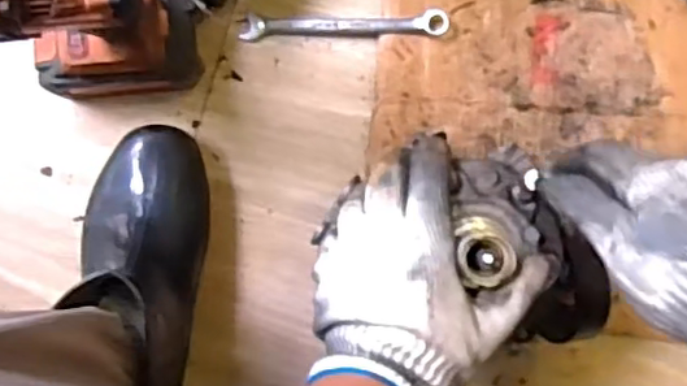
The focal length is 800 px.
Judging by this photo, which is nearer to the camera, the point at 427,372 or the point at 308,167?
the point at 427,372

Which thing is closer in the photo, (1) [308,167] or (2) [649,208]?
(2) [649,208]

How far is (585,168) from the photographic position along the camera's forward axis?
1.508 ft

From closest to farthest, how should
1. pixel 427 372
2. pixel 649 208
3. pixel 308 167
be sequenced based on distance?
1. pixel 649 208
2. pixel 427 372
3. pixel 308 167

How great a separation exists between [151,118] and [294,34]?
5.54 inches

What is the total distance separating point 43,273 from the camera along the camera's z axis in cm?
66.5

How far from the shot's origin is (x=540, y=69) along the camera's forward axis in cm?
67.4

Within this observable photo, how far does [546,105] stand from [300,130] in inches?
7.90

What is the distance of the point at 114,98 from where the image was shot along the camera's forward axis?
0.64 m

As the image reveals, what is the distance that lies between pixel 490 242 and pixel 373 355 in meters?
0.09

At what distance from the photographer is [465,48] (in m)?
0.67

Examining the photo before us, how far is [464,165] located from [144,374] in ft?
0.79

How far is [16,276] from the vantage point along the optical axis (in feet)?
2.17

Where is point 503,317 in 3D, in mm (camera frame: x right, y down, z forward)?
(89, 70, 484)

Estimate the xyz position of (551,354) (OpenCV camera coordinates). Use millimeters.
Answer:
(160, 124, 677)

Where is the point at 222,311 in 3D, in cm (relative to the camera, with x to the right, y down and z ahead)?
(-10.0, 9.5, 65.6)

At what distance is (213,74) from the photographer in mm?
669

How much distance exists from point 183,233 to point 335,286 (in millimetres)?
168

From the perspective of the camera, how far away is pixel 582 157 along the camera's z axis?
46.3cm

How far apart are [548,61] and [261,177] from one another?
254mm

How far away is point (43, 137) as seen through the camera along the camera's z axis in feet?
2.46

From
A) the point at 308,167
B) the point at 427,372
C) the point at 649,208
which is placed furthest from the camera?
the point at 308,167
